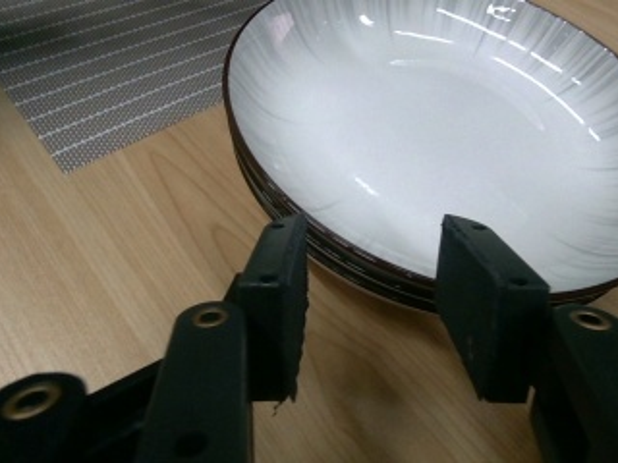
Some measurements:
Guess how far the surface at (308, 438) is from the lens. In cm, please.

Looks like 13.6 cm.

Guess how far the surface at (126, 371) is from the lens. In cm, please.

Looks like 14.3 cm.

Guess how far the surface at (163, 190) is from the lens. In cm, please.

Looks like 18.4 cm.

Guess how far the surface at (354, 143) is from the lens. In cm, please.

Looks like 19.4 cm.

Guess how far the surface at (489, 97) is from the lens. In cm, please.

Looks like 21.6 cm.

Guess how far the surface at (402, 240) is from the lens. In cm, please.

Looks like 16.8 cm.

